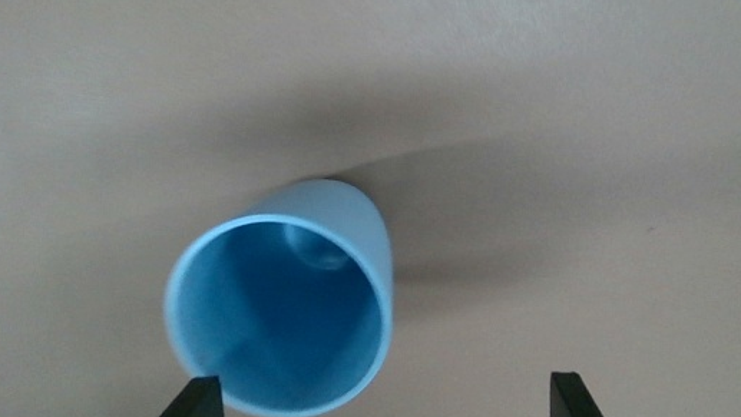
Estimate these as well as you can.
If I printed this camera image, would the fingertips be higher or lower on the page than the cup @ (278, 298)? Lower.
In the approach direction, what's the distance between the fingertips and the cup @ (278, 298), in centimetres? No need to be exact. About 10 centimetres.
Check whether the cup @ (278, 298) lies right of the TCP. Nope.
